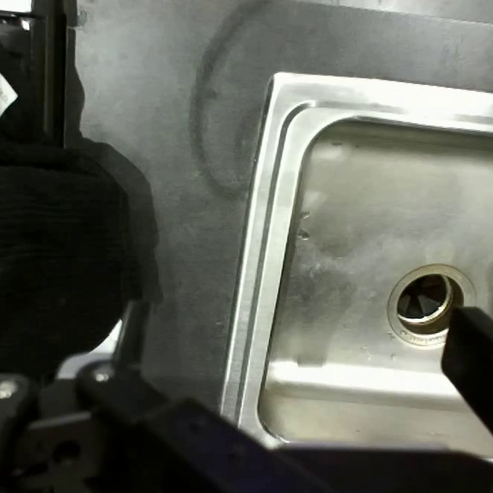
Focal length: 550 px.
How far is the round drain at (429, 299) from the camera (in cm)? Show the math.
Real size ~ 11.4 cm
Edge pixels: (401, 338), (453, 269)
Size in the image = sqrt((453 - 401)**2 + (338 - 269)**2) = 86 px
Depth = focal length * real size / size in the image = 550 * 11.4 / 86 = 72.9 cm
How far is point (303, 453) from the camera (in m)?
0.095
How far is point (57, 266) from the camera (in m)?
0.379
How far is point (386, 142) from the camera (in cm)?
62.4
